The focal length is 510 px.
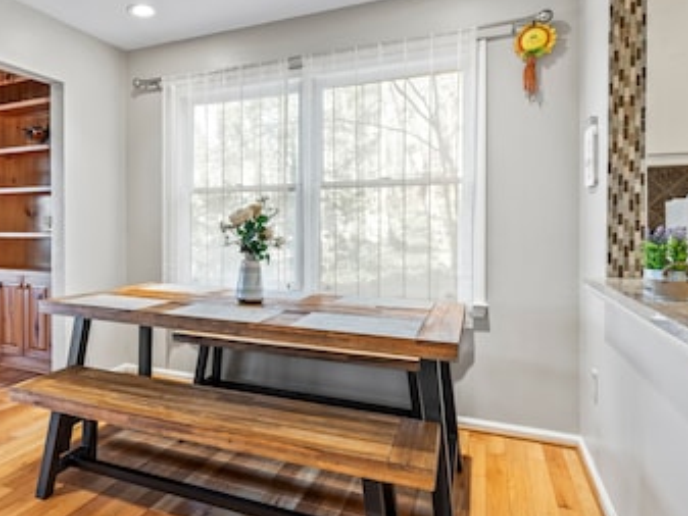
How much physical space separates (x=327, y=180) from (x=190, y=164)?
101cm

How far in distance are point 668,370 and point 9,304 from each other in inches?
161

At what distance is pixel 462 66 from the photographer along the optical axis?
2.90 metres

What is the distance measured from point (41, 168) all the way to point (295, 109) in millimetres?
2434

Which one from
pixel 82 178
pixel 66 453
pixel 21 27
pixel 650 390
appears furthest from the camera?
pixel 82 178

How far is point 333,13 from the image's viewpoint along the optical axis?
313cm

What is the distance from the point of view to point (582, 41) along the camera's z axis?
2.70 meters

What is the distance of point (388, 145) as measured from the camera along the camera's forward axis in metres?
3.00

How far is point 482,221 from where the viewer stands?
2.93 metres

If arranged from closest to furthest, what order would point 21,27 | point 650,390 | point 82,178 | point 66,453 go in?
point 650,390
point 66,453
point 21,27
point 82,178

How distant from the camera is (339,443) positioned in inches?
65.2

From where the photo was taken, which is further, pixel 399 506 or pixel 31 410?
pixel 31 410

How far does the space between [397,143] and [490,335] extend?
3.82 feet

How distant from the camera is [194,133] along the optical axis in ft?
11.0

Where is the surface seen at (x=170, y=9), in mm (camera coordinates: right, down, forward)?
(-1086, -1559, 2904)

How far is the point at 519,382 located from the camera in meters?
3.00

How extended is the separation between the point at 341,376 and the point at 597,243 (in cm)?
150

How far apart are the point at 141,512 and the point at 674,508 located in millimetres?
1711

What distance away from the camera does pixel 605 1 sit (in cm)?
225

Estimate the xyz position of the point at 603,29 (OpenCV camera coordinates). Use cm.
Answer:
(100, -93, 228)

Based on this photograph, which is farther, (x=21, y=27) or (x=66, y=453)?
(x=21, y=27)

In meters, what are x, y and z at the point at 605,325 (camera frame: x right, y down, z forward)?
(1.02, 0.26, 2.40)
